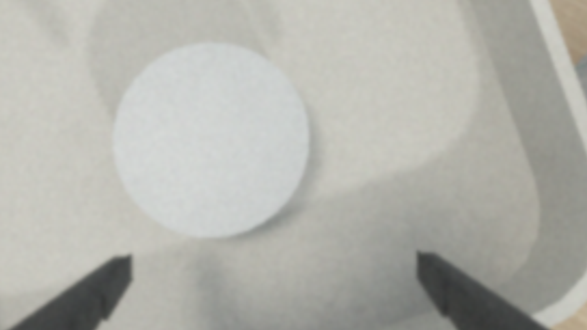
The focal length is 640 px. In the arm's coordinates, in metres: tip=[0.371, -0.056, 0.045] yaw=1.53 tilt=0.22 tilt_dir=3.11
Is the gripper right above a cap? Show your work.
Cap: pixel (210, 139)
Where the gripper would land: (274, 245)
Gap right in the picture ≈ -0.018 m
Gap up in the picture ≈ 0.033 m
Picture right, in the arm's axes = (cos(yaw), sin(yaw)) = (cos(1.53), sin(1.53)) = (0.041, 0.999)
Picture up, in the arm's axes = (-sin(yaw), cos(yaw)) = (-0.999, 0.041)
Move = gap right × picture right + gap up × picture up = -0.018 × (0.041, 0.999) + 0.033 × (-0.999, 0.041) = (-0.034, -0.017) m
Target = tip + move = (0.371, -0.056) + (-0.034, -0.017) = (0.337, -0.073) m
Length of the move = √((-0.034)² + (-0.017)²) = 0.038 m
Lined up (within 0.02 m)? 0.038 ≥ 0.02, so no
